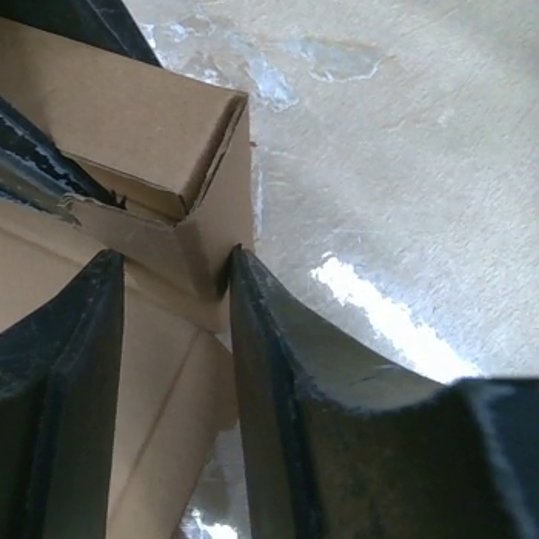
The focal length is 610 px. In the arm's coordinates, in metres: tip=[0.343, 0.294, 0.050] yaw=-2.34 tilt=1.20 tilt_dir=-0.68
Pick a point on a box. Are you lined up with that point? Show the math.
Box: at (185, 225)
Going straight down, the gripper lands at: (175, 260)
Error right in the picture ~ 0.011 m
Error up in the picture ~ -0.002 m
Picture right, in the arm's axes = (cos(yaw), sin(yaw)) = (cos(-2.34), sin(-2.34)) = (-0.696, -0.718)
Picture up, in the arm's axes = (-sin(yaw), cos(yaw)) = (0.718, -0.696)
Move = error right * picture right + error up * picture up = 0.011 * (-0.696, -0.718) + (-0.002) * (0.718, -0.696) = (-0.009, -0.007) m
Goal = tip + move = (0.343, 0.294) + (-0.009, -0.007) = (0.334, 0.287) m
Distance to move = sqrt((-0.009)**2 + (-0.007)**2) = 0.011 m
Lined up (within 0.02 m)? 0.011 < 0.02, so yes
